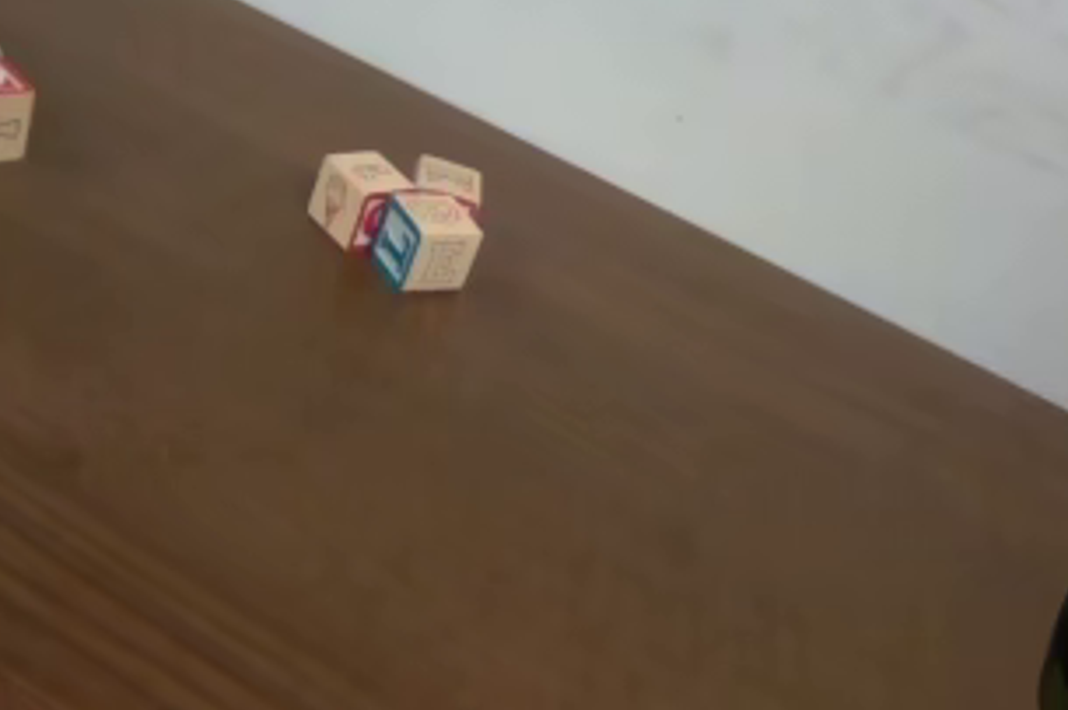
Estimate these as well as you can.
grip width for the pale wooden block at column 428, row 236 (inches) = 1.6
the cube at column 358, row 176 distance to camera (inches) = 18.8
